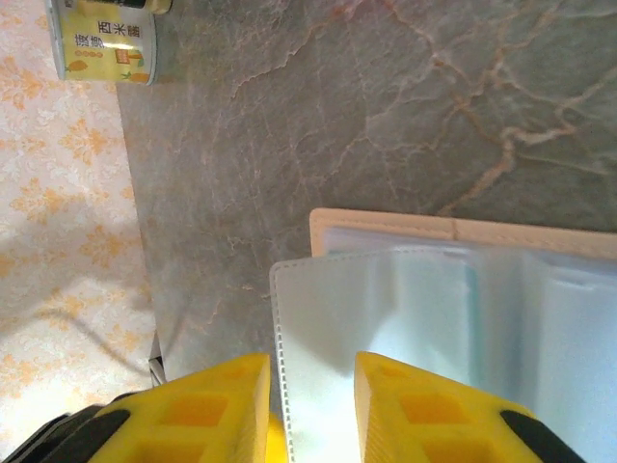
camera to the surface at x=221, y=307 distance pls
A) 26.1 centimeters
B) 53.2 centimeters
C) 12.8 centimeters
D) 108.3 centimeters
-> A
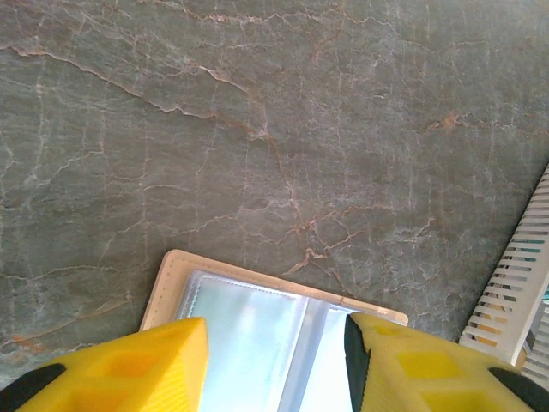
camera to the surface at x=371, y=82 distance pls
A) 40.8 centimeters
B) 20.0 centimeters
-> B
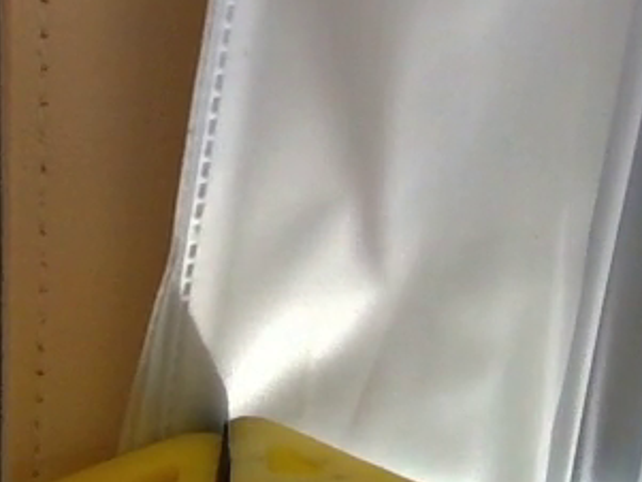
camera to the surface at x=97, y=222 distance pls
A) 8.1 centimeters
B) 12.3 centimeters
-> A
